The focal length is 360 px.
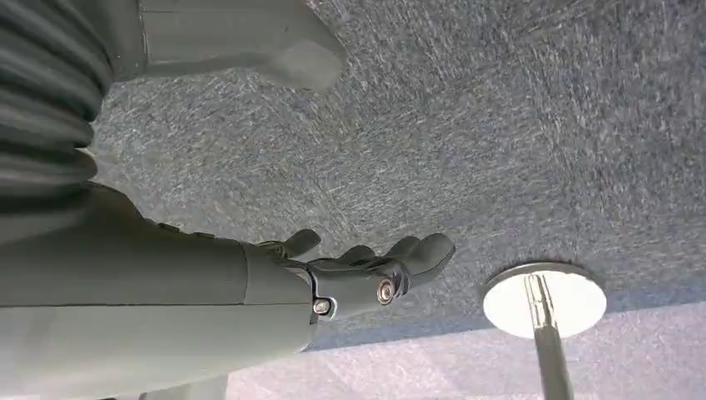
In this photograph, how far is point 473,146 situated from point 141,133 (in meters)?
0.751

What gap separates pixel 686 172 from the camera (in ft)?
2.220

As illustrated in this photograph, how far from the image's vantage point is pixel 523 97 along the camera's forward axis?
640mm

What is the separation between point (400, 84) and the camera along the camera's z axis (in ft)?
2.178

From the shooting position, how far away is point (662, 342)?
99.4 cm

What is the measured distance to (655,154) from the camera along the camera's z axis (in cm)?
66.3

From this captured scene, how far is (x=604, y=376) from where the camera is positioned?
1.145m

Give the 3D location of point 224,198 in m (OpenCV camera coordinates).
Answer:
(-0.335, -0.010, 0.933)

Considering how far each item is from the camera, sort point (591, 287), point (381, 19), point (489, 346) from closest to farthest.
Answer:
point (381, 19)
point (591, 287)
point (489, 346)

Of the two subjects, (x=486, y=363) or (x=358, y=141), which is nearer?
(x=358, y=141)

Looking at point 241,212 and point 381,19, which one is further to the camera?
point 241,212

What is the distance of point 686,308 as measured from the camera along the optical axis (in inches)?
35.44

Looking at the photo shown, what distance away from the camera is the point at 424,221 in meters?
0.864

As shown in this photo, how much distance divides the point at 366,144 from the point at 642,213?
0.595 metres

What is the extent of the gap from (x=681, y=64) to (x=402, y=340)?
1.005m

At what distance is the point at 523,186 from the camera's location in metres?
0.756

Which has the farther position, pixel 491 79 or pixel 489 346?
pixel 489 346

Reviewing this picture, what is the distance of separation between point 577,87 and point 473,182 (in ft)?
0.833

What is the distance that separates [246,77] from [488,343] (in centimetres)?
103.8

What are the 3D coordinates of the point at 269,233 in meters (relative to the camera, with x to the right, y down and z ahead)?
(-0.232, 0.086, 0.993)

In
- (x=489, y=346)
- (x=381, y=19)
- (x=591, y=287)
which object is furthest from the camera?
(x=489, y=346)

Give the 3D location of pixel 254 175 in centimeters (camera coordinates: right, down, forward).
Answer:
(-23.8, -6.5, 86.5)

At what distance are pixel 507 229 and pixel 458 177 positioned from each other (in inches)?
7.53
